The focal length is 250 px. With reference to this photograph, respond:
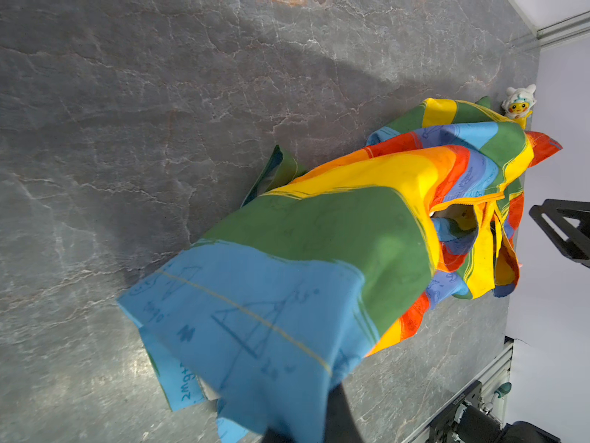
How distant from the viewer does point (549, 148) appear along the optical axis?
0.331 m

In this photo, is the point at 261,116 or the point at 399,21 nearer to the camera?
the point at 261,116

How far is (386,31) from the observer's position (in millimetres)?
275

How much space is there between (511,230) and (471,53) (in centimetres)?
33.1

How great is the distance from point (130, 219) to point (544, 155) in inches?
19.50

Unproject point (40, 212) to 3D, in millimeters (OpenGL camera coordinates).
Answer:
(-145, 5, -149)

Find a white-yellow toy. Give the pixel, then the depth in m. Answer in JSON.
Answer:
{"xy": [518, 105], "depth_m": 0.428}

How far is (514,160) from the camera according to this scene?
28.3 centimetres

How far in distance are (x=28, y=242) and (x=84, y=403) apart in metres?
0.104

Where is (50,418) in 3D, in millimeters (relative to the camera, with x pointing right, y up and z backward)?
(-151, -113, -162)

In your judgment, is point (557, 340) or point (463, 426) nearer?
point (463, 426)

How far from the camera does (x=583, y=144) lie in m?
0.519

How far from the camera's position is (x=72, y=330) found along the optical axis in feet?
0.534

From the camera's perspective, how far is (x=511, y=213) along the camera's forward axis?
1.548 feet

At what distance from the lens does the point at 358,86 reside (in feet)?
0.862

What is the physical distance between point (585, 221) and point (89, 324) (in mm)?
540

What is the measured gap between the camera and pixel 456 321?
45.0 centimetres

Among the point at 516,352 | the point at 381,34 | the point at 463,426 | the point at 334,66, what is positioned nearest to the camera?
the point at 463,426
